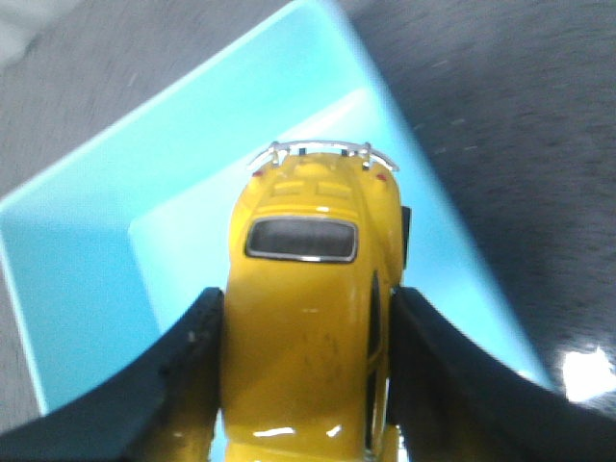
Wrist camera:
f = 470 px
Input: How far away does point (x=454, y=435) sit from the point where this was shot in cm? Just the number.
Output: 7.1
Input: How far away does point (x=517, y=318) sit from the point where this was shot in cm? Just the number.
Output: 26.5
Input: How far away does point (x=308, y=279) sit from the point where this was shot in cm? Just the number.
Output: 10.2
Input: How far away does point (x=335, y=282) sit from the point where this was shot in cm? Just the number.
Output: 10.1
